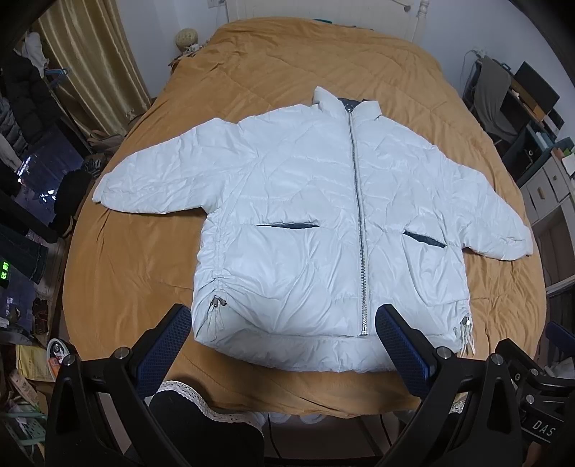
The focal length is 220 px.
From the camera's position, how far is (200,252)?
0.399 meters

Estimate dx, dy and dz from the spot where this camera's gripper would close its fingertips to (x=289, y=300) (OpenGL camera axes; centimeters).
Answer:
(1.1, -6.3, -22.4)

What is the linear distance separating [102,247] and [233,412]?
46.4cm

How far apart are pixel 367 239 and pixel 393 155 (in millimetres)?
273

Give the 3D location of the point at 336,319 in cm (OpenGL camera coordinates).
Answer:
(8.6, -12.5, -33.0)

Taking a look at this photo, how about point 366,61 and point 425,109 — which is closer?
point 425,109

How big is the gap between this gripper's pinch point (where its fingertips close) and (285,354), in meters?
0.227

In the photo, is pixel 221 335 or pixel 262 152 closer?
pixel 221 335

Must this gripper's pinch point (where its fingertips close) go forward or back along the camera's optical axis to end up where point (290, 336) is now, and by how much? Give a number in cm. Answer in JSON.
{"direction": "forward", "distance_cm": 19.7}

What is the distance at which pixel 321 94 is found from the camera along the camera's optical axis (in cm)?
58.5

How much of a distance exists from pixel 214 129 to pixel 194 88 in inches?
14.95

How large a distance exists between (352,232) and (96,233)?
606 mm

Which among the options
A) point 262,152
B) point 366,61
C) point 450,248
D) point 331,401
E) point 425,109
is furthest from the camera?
point 366,61

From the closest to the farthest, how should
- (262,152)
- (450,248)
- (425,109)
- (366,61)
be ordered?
1. (450,248)
2. (262,152)
3. (425,109)
4. (366,61)

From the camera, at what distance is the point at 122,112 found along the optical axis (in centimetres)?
136.8

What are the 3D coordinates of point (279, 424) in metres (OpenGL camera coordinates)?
(-0.013, -0.742, -0.671)

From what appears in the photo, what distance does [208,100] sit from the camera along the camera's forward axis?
63.6 centimetres

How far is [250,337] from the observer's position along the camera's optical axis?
32.4 cm

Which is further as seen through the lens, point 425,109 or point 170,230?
point 425,109

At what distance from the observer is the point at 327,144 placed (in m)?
0.524

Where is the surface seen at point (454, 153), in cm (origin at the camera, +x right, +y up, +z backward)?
(58.2, 29.6, -54.2)

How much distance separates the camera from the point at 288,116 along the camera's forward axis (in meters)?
0.560

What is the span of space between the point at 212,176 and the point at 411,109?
0.785 meters

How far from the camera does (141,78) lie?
132.0 centimetres

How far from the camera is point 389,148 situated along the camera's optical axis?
1.682 feet

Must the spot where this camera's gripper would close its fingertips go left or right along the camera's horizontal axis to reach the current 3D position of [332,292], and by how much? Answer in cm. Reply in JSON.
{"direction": "right", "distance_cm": 8.3}

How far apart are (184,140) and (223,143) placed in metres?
0.122
